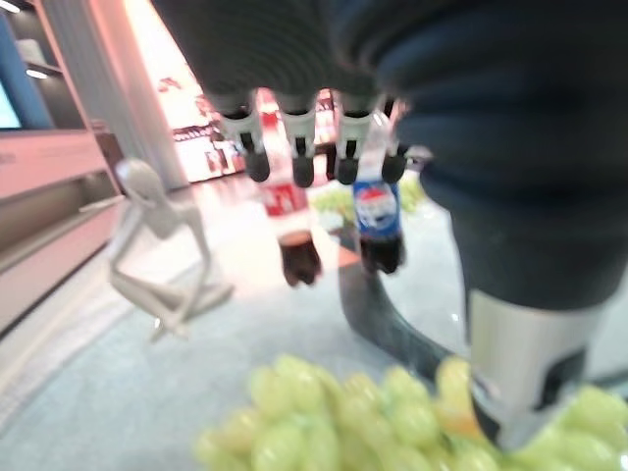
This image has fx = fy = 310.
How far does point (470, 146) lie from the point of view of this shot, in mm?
52 millimeters, roughly.
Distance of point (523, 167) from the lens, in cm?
About 4.9 centimeters.
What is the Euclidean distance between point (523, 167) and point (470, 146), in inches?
Looks like 0.3 inches.
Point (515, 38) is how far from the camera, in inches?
1.7 inches, roughly.
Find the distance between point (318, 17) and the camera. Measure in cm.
The depth is 6.2 centimeters.
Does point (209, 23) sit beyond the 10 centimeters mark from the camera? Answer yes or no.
no
